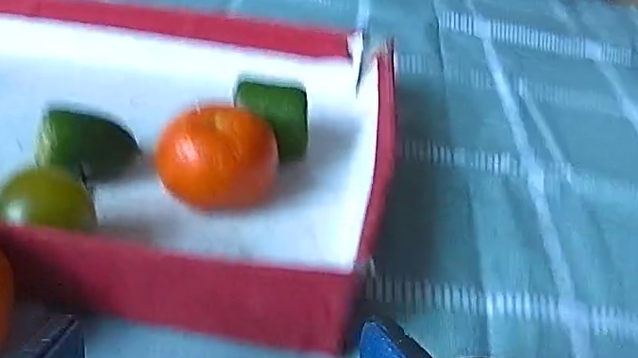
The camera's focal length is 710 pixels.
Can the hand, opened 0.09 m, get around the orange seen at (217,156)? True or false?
true

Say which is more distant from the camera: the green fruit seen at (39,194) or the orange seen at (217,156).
orange

